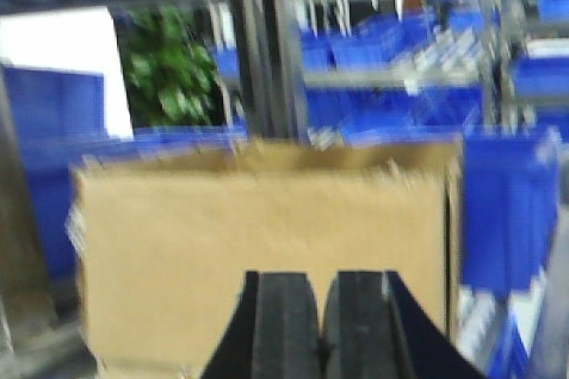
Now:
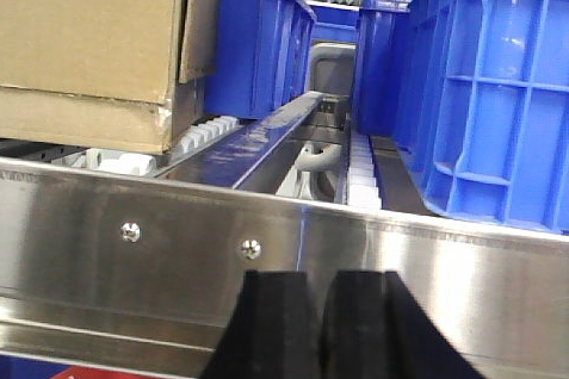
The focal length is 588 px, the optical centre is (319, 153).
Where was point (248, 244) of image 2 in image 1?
out of view
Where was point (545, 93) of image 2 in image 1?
out of view
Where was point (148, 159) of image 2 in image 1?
out of view
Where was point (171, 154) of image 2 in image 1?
out of view
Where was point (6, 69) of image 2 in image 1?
hidden
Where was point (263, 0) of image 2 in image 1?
[510, 182]
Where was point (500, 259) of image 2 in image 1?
out of view
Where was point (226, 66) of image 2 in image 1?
[477, 248]
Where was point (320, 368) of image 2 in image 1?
on the gripper
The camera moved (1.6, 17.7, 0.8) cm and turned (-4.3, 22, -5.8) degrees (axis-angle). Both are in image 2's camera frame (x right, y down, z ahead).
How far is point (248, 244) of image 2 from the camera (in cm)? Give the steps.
In image 1: out of view, so can't triangulate
Depth by eye ≈ 27.7 cm
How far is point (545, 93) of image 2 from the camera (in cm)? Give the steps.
In image 1: out of view, so can't triangulate
Depth by eye ≈ 32.5 cm
